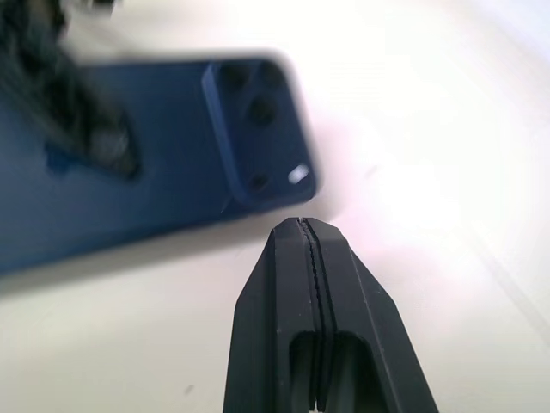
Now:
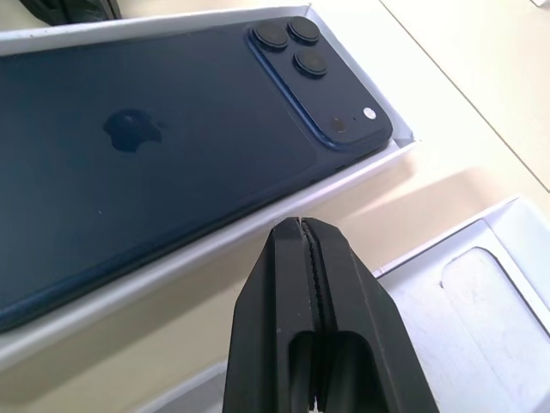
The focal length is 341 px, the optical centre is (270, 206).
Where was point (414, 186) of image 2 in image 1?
out of view
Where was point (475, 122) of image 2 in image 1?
out of view
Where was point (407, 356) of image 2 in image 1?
on the gripper
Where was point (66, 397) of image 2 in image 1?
out of view
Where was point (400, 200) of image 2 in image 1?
out of view
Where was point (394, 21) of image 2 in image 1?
out of view
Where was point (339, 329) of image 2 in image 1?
on the gripper
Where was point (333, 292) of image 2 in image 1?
on the gripper
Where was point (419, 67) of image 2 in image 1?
out of view
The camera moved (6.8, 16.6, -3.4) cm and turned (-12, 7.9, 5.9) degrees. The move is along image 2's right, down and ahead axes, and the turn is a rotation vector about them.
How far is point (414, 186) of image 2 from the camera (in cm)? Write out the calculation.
Same point in image 1: out of view, so can't triangulate
Depth: about 18.6 cm
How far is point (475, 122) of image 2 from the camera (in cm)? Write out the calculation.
Same point in image 1: out of view, so can't triangulate
Depth: about 23.5 cm
